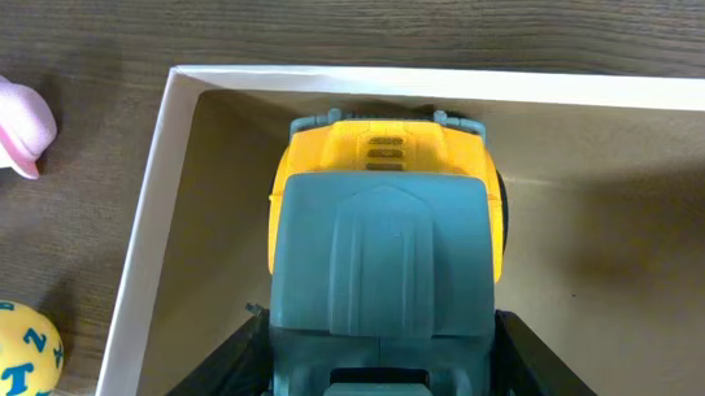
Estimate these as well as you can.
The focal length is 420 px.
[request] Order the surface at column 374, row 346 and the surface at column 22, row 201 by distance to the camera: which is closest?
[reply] surface at column 374, row 346
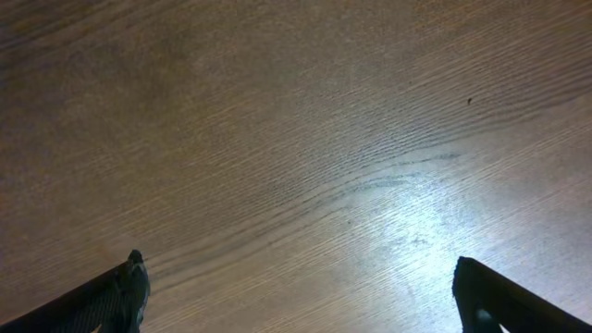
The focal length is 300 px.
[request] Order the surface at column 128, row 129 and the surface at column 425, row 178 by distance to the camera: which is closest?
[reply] surface at column 128, row 129
